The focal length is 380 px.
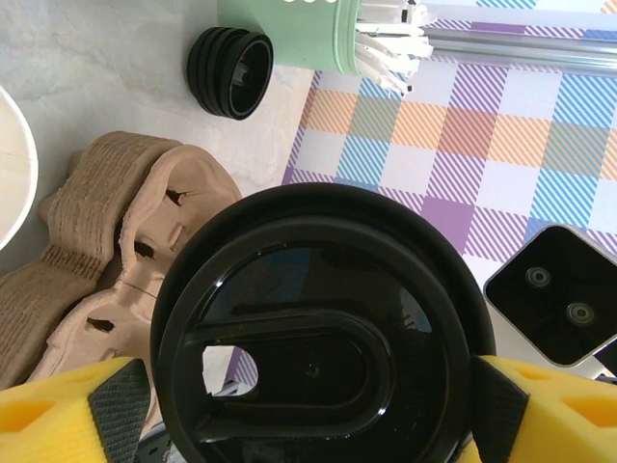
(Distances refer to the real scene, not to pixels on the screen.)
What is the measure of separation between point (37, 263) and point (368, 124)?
63.8 cm

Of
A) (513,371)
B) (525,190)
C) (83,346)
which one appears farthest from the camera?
(525,190)

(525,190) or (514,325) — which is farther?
(525,190)

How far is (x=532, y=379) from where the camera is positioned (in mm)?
75

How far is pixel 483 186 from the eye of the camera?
0.678 m

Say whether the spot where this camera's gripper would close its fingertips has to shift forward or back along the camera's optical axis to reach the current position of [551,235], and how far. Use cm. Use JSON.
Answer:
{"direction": "forward", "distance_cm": 4.8}

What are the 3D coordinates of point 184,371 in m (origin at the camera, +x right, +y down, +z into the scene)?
(-0.029, 0.034, 0.093)

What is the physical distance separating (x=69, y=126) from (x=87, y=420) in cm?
28.1

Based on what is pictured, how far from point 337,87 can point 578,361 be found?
0.733 metres

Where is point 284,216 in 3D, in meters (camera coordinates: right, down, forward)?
(-0.005, -0.004, 0.096)

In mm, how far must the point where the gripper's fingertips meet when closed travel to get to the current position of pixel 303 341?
8

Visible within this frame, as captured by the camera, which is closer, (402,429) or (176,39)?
(402,429)

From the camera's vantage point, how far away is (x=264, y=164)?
61.3 centimetres

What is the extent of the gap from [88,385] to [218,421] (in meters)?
0.036

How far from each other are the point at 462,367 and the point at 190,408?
67 millimetres

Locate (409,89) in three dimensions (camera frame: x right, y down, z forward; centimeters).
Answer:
(12.7, -17.2, 45.2)

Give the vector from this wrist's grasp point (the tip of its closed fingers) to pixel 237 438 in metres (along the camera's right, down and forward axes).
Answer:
(-0.017, 0.017, 0.002)

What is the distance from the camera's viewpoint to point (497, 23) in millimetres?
650

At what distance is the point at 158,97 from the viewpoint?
0.361 meters

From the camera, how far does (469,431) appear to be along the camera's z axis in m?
0.091

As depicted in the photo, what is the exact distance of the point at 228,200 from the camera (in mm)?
307

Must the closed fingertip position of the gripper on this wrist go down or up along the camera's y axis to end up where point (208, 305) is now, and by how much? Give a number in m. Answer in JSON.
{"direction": "up", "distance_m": 0.017}

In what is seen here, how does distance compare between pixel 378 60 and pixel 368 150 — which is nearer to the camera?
pixel 378 60

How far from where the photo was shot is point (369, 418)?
91mm

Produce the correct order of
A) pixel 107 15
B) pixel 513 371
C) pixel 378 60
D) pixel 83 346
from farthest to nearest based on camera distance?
pixel 378 60 → pixel 107 15 → pixel 83 346 → pixel 513 371

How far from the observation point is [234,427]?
95 millimetres

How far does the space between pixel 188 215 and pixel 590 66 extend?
0.720 meters
